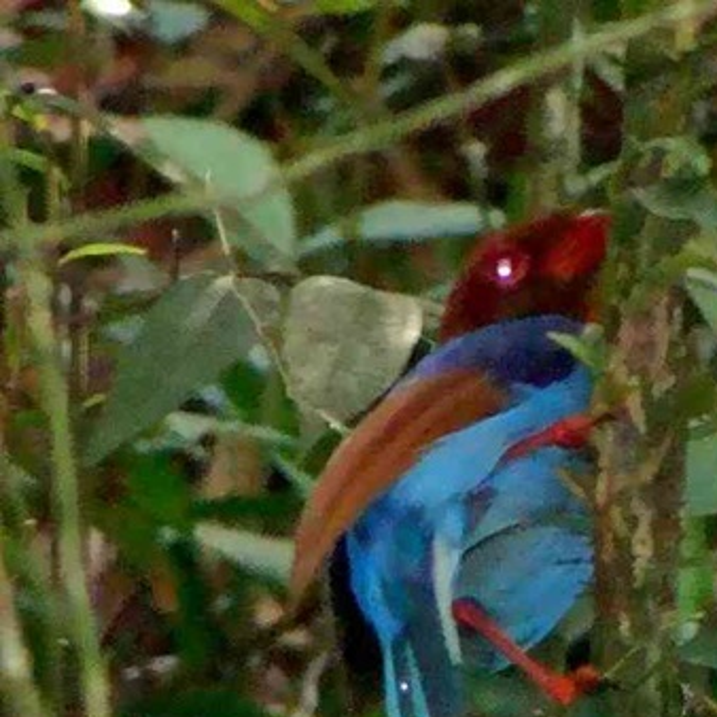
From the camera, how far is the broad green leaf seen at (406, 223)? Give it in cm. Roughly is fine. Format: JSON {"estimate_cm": 126}
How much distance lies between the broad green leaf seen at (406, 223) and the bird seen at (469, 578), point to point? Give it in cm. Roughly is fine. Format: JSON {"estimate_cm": 17}
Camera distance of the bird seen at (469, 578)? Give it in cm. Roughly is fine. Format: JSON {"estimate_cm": 117}
